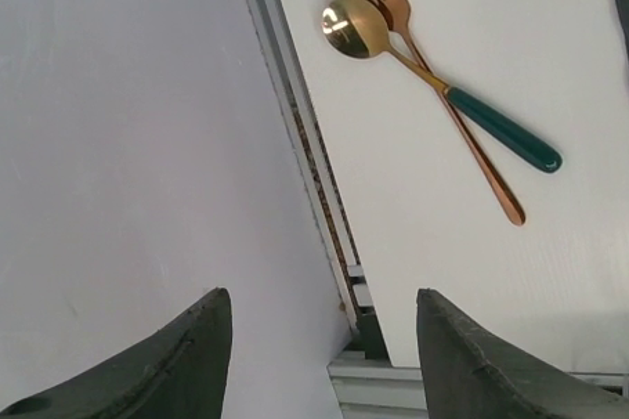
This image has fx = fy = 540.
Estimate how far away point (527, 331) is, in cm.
39.6
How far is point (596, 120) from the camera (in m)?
0.322
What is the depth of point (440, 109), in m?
0.371
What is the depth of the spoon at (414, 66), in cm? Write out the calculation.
Physical span ≈ 18.4 cm
Endpoints: (327, 8), (560, 164)
Span in the image = √((560 - 327)² + (164 - 8)²) = 280 px
Distance = focal length · physical span / span in the image = 540 · 18.4 / 280 = 35.5 cm
